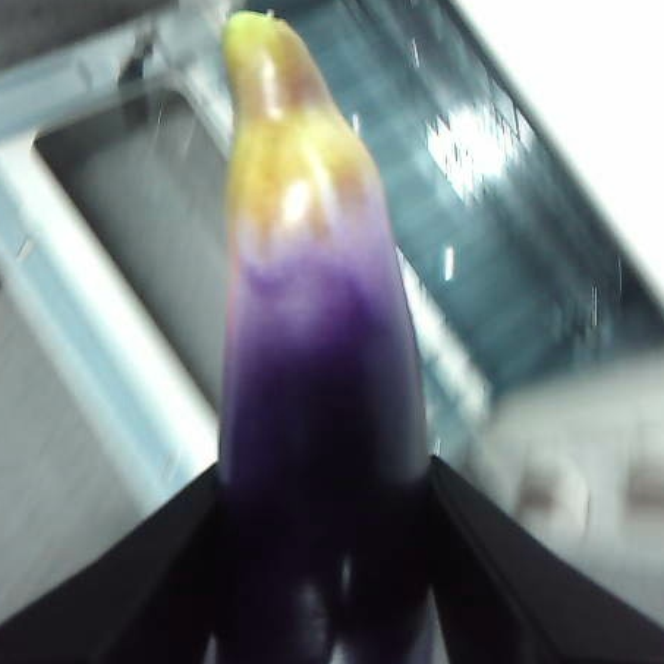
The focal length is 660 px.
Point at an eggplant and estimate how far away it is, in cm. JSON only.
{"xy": [324, 458], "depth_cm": 8.7}
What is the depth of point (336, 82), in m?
0.411
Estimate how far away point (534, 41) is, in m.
0.224
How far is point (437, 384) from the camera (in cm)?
37.0
